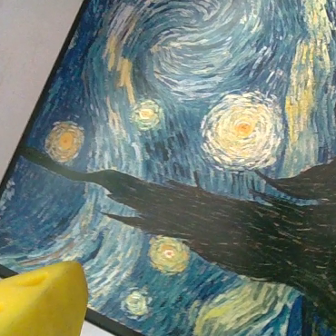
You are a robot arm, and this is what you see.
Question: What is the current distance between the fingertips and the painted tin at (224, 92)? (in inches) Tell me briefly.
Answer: 2.9 inches.

